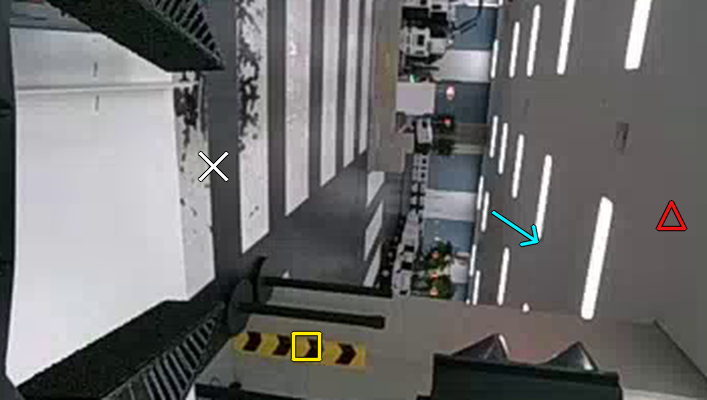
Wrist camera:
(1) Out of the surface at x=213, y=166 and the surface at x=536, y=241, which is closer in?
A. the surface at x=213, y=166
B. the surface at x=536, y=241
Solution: A. the surface at x=213, y=166
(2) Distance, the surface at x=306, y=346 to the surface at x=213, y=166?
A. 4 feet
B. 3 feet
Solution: A. 4 feet
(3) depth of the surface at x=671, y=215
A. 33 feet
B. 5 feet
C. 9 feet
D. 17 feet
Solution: C. 9 feet
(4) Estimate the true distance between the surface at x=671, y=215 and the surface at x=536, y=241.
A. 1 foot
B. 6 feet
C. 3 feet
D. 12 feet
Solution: D. 12 feet
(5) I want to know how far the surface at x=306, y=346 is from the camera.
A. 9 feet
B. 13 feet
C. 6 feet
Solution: A. 9 feet
